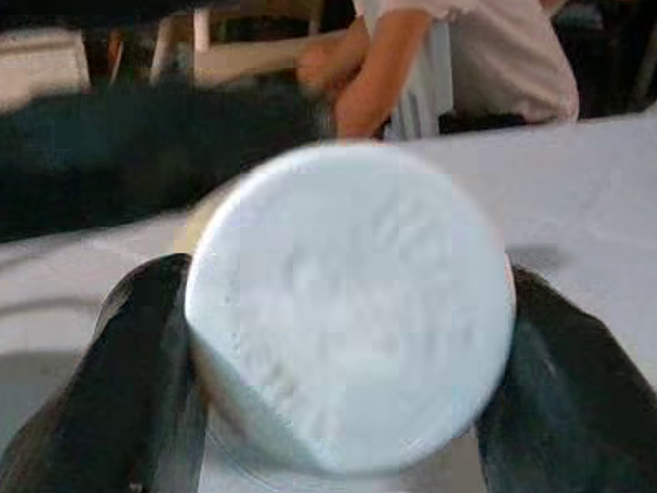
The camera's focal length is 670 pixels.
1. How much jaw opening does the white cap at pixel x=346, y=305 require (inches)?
Somewhere near 1.5 inches.
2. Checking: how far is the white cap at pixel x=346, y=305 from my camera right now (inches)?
Maybe 3.1 inches.
